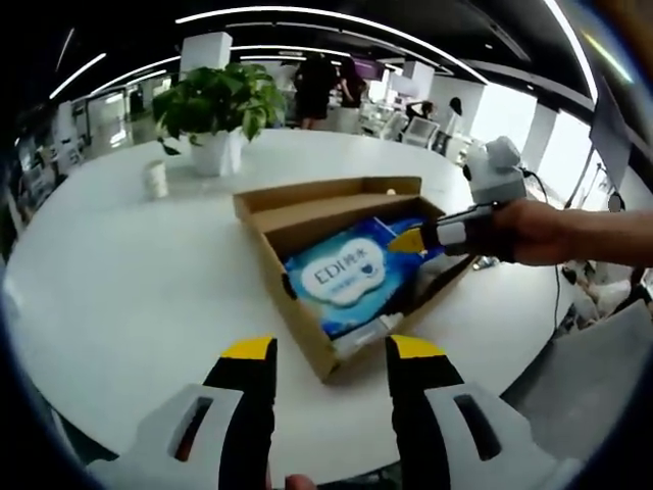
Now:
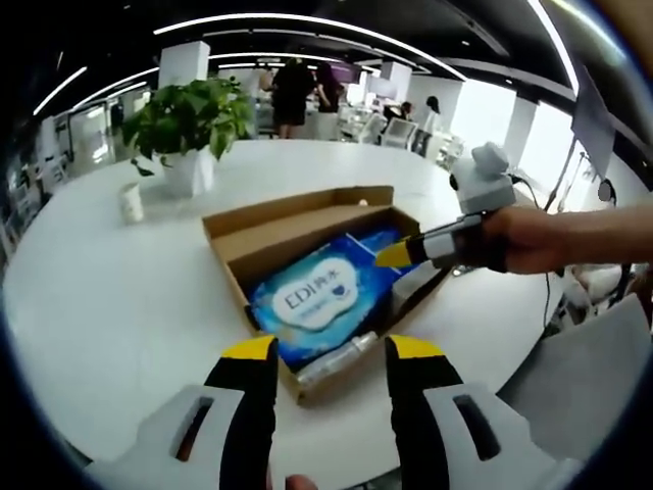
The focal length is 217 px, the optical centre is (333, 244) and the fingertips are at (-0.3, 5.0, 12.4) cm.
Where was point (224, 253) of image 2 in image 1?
[261, 225]
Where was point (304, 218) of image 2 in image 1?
[335, 201]
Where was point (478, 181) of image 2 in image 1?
[490, 173]
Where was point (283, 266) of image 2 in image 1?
[312, 243]
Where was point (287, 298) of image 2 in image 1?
[316, 273]
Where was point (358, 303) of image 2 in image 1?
[385, 282]
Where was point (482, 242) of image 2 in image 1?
[492, 232]
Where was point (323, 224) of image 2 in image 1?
[354, 206]
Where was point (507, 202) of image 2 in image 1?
[518, 195]
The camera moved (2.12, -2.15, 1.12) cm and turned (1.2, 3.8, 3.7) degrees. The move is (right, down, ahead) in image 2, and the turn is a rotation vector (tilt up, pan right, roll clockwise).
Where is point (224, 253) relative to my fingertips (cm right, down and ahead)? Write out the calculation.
In image 1: (261, 225)
Lens distortion: too large to triangulate
Depth by eye: about 23.6 cm
Right of the camera: about -13.0 cm
Down from the camera: about 1.1 cm
From the fingertips = (right, down, depth) - fingertips = (-13.0, 1.1, 23.6) - (-0.3, 5.0, 12.4) = (-12.7, -3.9, 11.2) cm
Is that point where the fingertips would close? no
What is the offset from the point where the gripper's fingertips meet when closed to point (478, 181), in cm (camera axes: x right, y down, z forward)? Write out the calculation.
In image 1: (490, 173)
Lens distortion: too large to triangulate
Depth by eye: about 16.8 cm
Right of the camera: about 13.9 cm
Down from the camera: about -6.1 cm
From the fingertips = (right, down, depth) - fingertips = (13.9, -6.1, 16.8) - (-0.3, 5.0, 12.4) = (14.2, -11.1, 4.4) cm
Is that point where the fingertips would close? no
